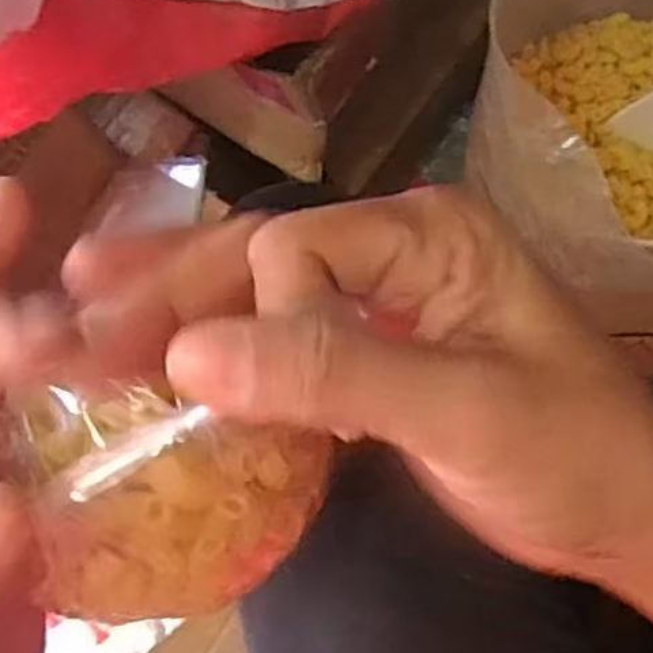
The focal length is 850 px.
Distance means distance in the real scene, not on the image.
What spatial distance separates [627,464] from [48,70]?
377mm

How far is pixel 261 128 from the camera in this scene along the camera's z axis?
2.055 ft

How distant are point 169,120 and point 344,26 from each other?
0.623ft

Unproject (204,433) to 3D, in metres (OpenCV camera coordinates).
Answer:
(-0.023, 0.020, 0.172)

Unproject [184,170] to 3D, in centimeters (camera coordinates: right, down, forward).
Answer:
(-10.0, -11.2, 62.0)

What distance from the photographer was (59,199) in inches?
23.68

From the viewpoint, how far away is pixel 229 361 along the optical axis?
0.152 metres

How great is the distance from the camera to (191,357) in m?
0.153

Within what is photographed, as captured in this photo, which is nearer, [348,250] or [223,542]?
[348,250]

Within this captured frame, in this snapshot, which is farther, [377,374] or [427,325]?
[427,325]

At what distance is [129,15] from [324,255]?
0.326 meters

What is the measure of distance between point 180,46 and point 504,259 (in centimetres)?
34.2

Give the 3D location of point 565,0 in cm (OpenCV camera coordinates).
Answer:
(19.6, -26.8, 66.6)

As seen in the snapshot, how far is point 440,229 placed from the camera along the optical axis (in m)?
0.171

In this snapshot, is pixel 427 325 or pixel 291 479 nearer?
pixel 427 325

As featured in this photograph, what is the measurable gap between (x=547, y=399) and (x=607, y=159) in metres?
0.348

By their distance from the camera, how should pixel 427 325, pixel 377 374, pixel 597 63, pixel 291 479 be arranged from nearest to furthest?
pixel 377 374 → pixel 427 325 → pixel 291 479 → pixel 597 63

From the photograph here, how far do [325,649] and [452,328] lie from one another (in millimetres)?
252

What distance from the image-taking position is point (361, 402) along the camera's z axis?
0.489ft

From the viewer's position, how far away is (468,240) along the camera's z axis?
170 millimetres

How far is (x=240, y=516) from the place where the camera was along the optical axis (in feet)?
0.601

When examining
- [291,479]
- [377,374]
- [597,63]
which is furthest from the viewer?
[597,63]

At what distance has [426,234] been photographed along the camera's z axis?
6.66 inches
